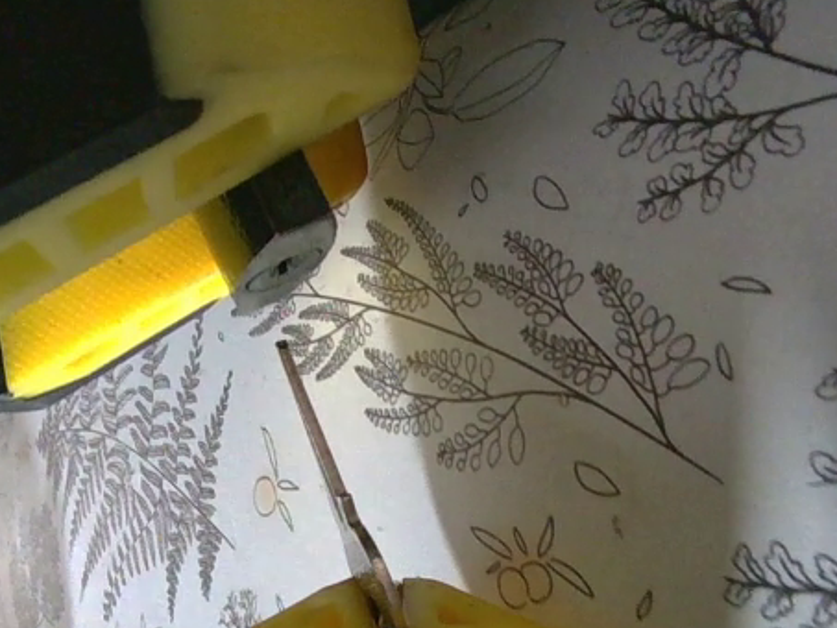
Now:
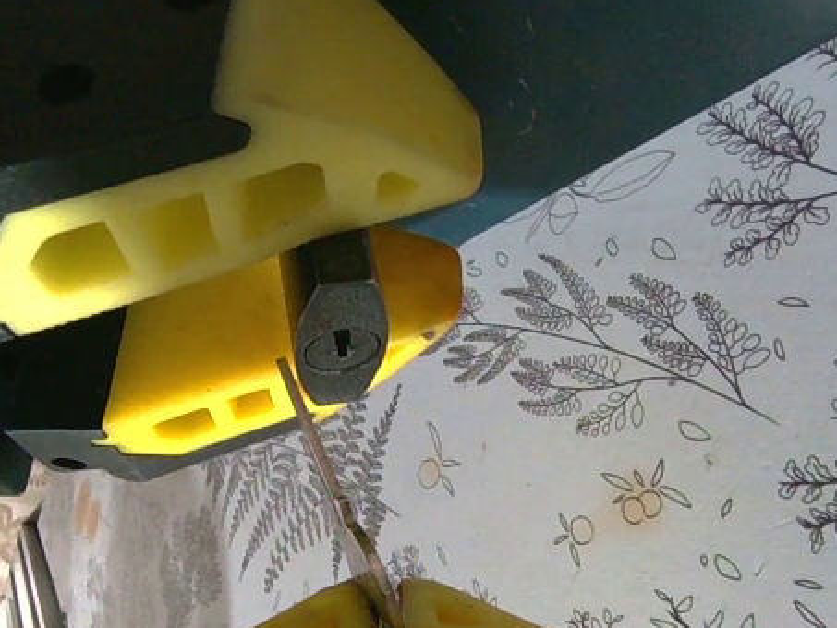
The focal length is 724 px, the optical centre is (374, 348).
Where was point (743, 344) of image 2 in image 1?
[668, 349]
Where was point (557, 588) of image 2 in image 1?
out of view
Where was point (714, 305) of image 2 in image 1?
[623, 284]
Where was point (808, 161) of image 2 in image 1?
[768, 48]
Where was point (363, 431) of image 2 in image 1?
[193, 430]
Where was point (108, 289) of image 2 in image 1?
moved
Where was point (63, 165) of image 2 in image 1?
moved
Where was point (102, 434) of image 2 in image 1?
moved
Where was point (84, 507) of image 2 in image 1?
out of view
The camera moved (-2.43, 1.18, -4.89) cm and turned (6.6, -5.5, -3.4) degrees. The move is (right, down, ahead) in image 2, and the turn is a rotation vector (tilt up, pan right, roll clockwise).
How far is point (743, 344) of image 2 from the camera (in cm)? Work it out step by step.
In image 1: (668, 349)
Lens distortion: small
Without the rotation = (668, 349) rotated by (-6.6, 5.5, 3.4) degrees = (752, 455)
Parallax in y = 455 - 344 = 111 px
Pixels from centre = 455 - 348 = 107 px
Depth = (focal length * move down - pixels from centre * move ahead) / parallax = (724 * 1.18 - 107 * (-4.89)) / 111 = (854.32 - (-523.23)) / 111 = 1377.55 / 111 = 12.4 cm
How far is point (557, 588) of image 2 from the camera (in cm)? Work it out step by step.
In image 1: out of view, so can't triangulate
Depth ≈ 14.6 cm
